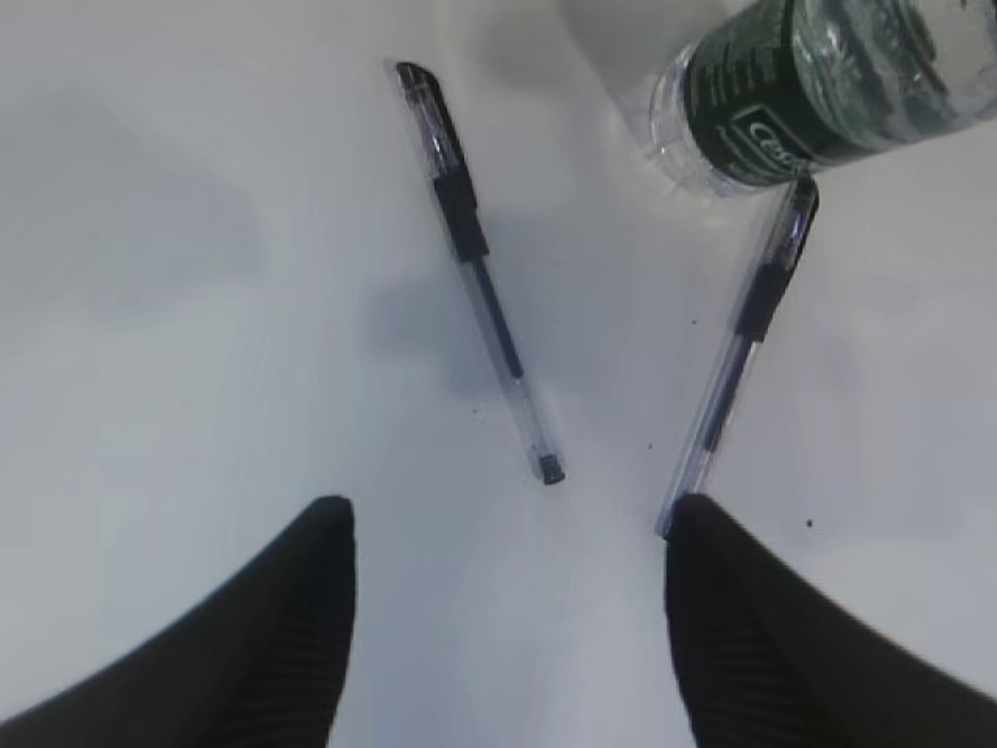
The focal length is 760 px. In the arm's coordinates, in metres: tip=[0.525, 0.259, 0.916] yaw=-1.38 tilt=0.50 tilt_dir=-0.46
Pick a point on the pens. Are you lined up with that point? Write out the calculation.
Pens: pixel (475, 265)
Spot straight below the gripper: (374, 451)
Gap right in the picture ≈ 0.034 m
Gap up in the picture ≈ 0.064 m
Picture right, in the arm's axes = (cos(yaw), sin(yaw)) = (cos(-1.38), sin(-1.38)) = (0.190, -0.982)
Picture up, in the arm's axes = (-sin(yaw), cos(yaw)) = (0.982, 0.190)
Move = gap right × picture right + gap up × picture up = 0.034 × (0.190, -0.982) + 0.064 × (0.982, 0.190) = (0.069, -0.021) m
Goal = tip + move = (0.525, 0.259) + (0.069, -0.021) = (0.594, 0.238) m
Length of the move = √(0.069² + (-0.021)²) = 0.072 m
Lined up (within 0.02 m)? 0.072 ≥ 0.02, so no
